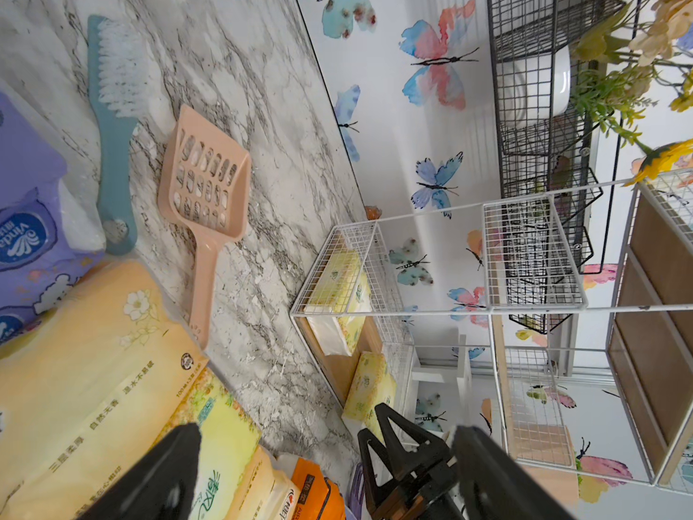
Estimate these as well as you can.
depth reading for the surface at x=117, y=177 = 8.8 inches
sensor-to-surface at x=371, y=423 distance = 19.5 inches
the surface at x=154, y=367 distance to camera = 7.5 inches
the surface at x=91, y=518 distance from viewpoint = 2.2 inches
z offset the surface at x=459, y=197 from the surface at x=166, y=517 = 23.6 inches
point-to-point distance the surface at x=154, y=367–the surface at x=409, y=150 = 22.5 inches
